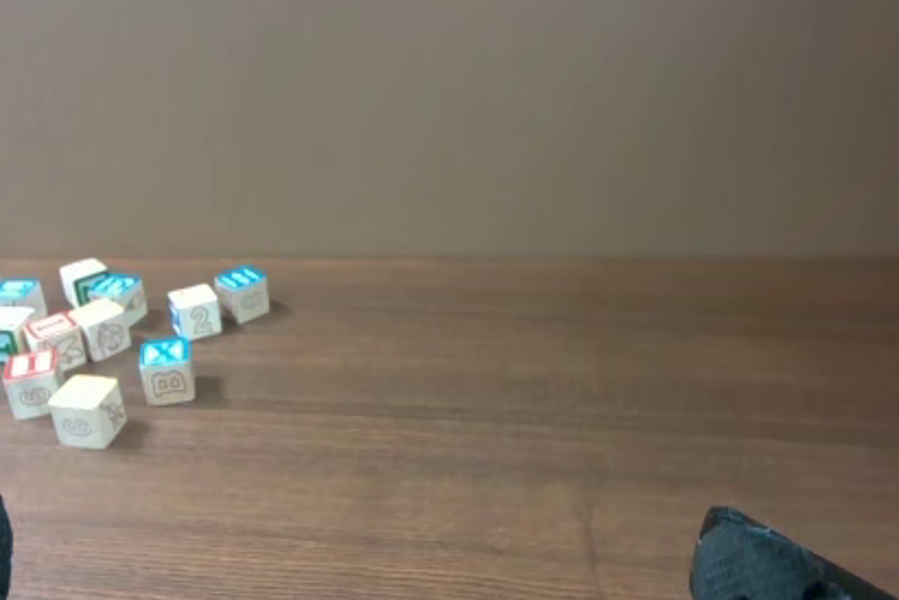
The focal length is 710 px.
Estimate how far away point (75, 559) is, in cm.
33.0
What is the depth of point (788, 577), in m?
0.075
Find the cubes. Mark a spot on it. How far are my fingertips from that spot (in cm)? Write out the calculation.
Where the fingertips would meet: pixel (350, 541), depth ≈ 9.5 cm
Cubes: pixel (88, 408), depth ≈ 39.6 cm
Forward = object depth - fingertip depth = 39.6 - 9.5 = 30.1 cm
Right of the fingertips ≈ -14.7 cm
Down from the fingertips ≈ 3.7 cm
Distance = √(forward² + right² + down²) = √(30.1² + (-14.7)² + 3.7²) = 33.7 cm
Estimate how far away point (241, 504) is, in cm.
35.8
